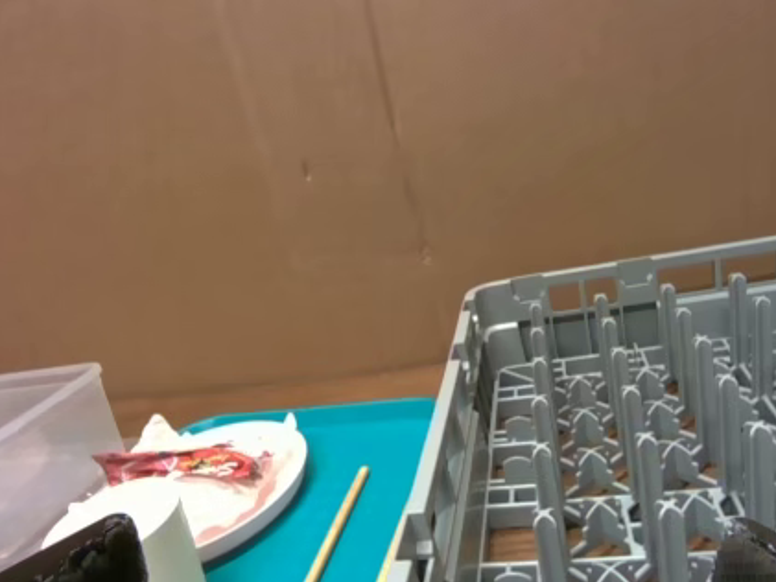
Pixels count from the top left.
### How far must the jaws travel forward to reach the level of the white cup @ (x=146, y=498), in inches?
~8 in

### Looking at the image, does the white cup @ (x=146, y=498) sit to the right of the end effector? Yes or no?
No

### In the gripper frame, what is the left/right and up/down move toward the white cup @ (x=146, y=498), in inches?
Left: 7 in; down: 7 in

